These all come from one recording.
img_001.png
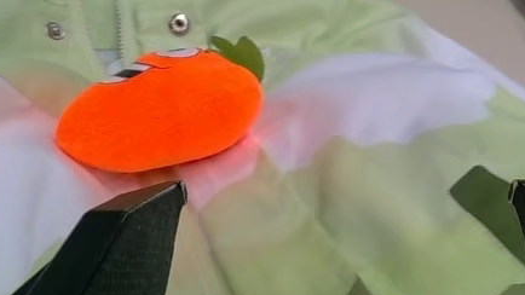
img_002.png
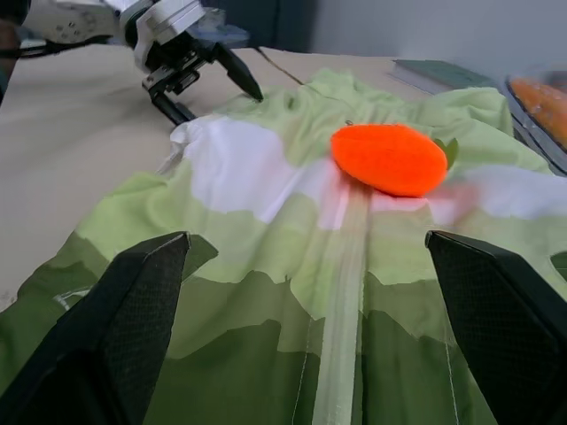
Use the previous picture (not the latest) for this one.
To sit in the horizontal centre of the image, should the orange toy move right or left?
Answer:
right
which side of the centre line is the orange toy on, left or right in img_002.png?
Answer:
right
